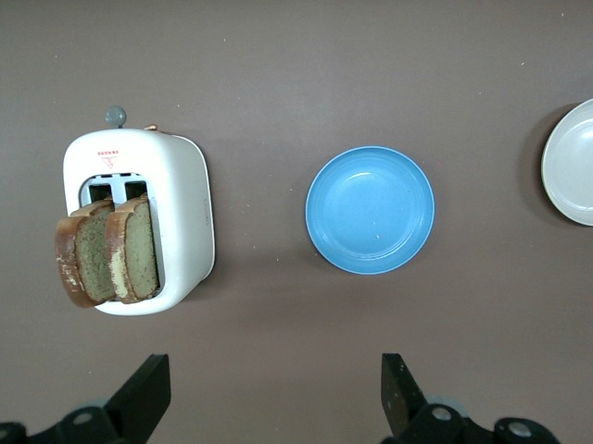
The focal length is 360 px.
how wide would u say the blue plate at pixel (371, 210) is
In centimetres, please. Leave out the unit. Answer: 19.9
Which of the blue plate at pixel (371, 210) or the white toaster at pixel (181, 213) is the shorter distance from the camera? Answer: white toaster
